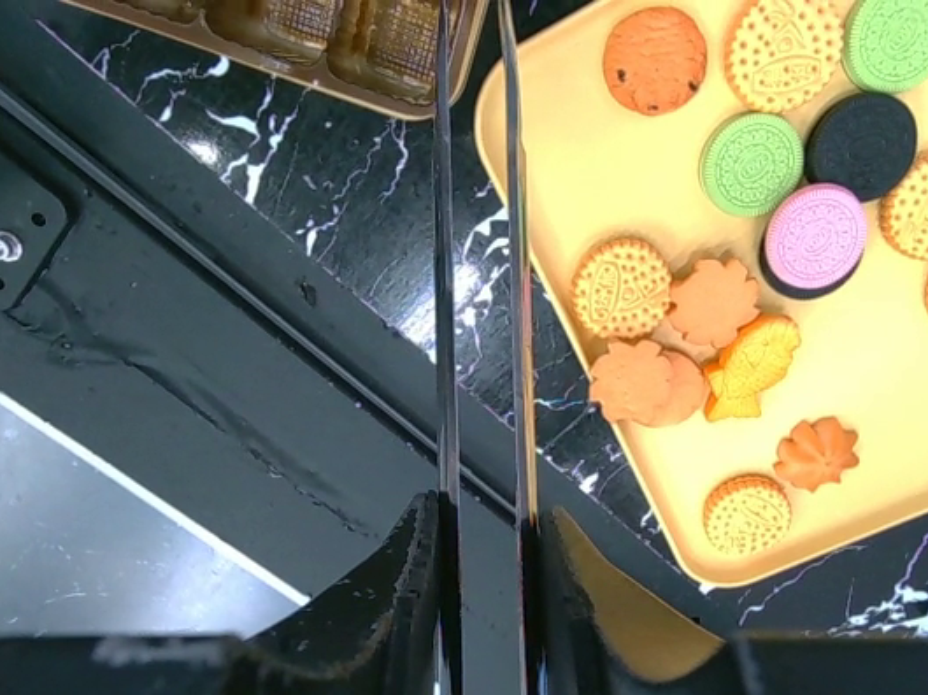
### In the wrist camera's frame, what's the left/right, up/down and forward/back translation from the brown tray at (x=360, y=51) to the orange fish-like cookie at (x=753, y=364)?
Right: 180 mm, down: 123 mm and forward: 53 mm.

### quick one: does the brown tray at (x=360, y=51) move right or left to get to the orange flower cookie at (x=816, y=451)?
Right.

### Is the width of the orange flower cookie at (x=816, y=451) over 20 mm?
Yep.

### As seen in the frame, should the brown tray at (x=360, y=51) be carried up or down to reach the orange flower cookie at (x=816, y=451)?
Down.

